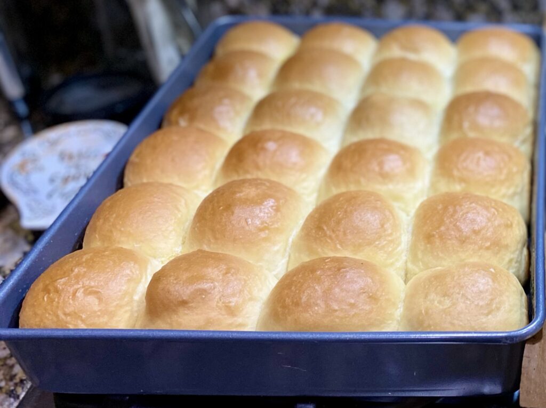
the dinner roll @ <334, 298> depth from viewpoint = 0.37 m
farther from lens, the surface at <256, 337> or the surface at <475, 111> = The surface at <475, 111>
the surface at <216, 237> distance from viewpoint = 0.41 m
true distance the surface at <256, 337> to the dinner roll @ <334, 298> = 0.04 m
